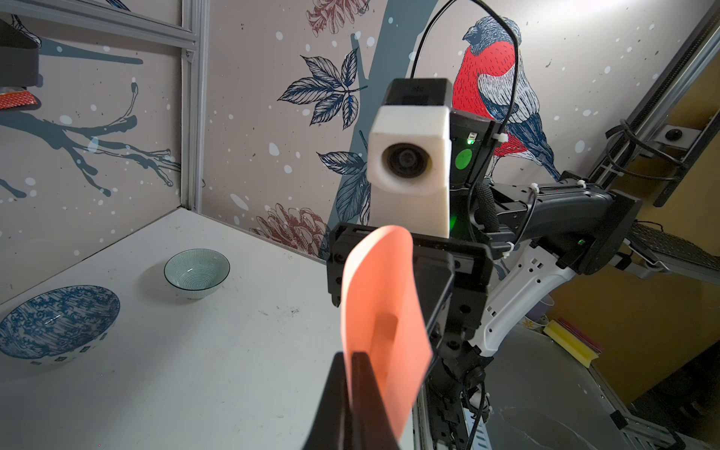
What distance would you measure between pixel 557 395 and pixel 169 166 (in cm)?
116.3

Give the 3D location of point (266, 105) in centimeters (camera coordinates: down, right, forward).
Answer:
(-27.8, -23.2, 65.6)

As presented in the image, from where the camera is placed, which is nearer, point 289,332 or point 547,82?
point 289,332

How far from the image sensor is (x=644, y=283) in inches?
30.31

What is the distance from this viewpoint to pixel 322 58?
59.5 centimetres

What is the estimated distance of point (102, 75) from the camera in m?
0.482

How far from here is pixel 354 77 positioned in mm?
604

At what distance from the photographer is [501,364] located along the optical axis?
2.104ft

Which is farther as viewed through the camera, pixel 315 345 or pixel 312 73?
pixel 312 73

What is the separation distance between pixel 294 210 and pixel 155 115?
404mm

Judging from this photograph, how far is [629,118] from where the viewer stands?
0.563m

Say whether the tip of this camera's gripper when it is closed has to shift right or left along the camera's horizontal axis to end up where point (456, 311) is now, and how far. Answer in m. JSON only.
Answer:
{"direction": "right", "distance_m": 0.062}

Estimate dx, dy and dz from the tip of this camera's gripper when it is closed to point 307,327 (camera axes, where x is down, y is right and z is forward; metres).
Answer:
(0.168, -0.104, 0.454)

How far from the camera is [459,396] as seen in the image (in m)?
0.500

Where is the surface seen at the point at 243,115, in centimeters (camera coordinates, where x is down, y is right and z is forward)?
(-26.0, -29.8, 67.5)

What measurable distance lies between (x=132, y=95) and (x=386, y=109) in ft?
2.301

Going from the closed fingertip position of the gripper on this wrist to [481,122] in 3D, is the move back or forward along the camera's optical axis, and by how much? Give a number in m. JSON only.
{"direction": "forward", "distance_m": 0.099}

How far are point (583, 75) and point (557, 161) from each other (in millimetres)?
176

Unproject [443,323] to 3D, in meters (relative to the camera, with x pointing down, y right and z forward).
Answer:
(0.053, 0.048, 0.137)

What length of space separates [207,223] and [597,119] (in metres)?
1.014

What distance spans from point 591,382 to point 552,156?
1.935 feet

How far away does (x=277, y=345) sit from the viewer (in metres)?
0.494

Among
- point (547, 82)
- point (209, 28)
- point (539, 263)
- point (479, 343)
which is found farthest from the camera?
point (209, 28)

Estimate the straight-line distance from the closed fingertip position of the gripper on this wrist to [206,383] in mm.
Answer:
435

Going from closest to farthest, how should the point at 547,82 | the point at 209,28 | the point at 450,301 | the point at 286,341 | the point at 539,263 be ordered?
the point at 450,301 < the point at 539,263 < the point at 286,341 < the point at 547,82 < the point at 209,28

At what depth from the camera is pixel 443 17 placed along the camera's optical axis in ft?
1.758

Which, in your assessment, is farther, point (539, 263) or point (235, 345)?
point (235, 345)
